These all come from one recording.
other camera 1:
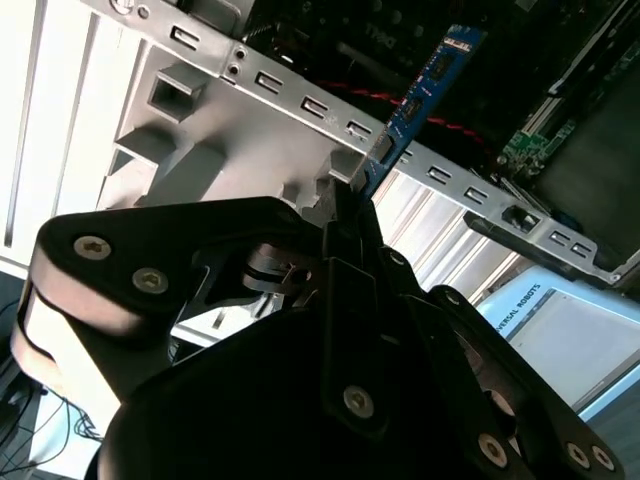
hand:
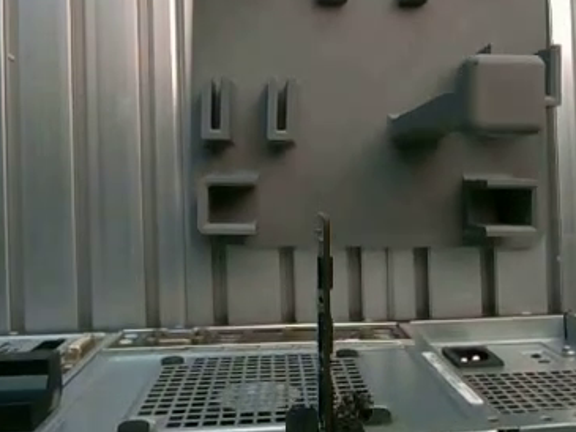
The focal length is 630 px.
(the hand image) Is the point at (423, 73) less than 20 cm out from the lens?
no

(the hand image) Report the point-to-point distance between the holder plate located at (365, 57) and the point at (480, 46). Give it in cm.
6.8

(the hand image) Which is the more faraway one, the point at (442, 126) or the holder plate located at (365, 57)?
holder plate located at (365, 57)

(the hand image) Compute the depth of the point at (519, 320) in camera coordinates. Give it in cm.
36.6

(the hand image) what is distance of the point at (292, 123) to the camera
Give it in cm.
34.0

